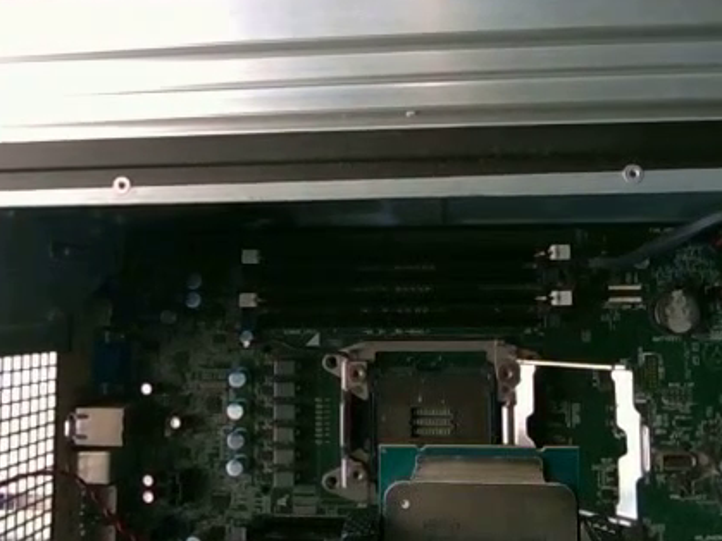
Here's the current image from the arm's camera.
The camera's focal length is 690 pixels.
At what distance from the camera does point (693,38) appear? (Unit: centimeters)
33.4
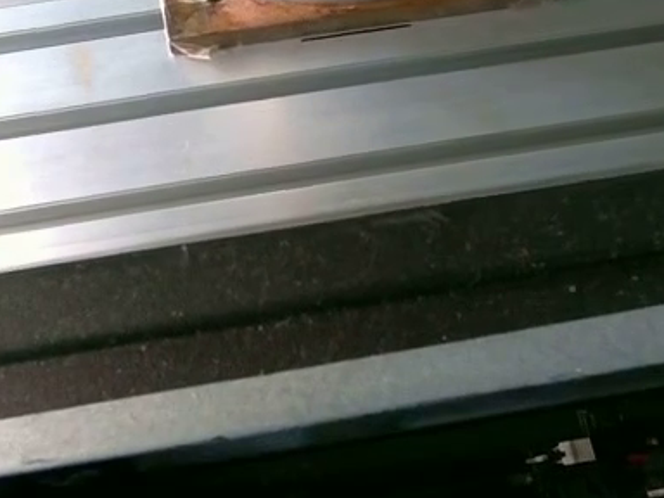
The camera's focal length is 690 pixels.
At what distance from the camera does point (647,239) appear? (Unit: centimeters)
6.7
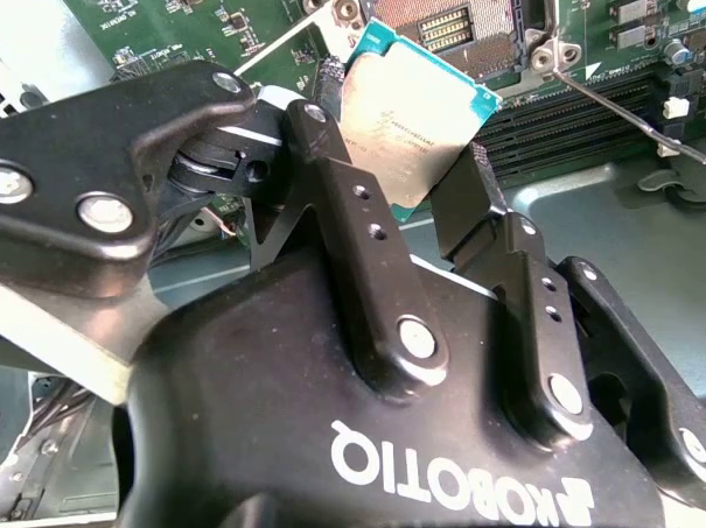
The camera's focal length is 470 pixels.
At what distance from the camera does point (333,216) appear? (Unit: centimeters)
7.5
